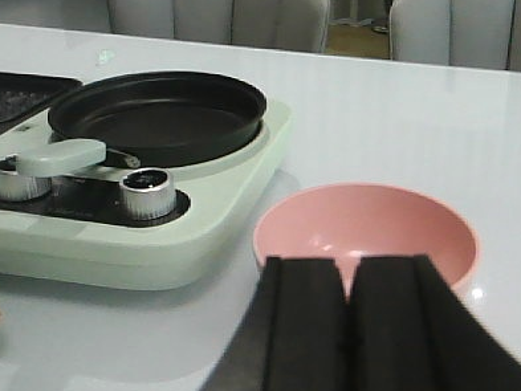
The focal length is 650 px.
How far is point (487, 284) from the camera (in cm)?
43.7
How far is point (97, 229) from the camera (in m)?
0.380
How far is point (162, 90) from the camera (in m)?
0.581
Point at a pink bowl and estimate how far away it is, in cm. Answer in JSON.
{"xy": [346, 223], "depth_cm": 43.6}
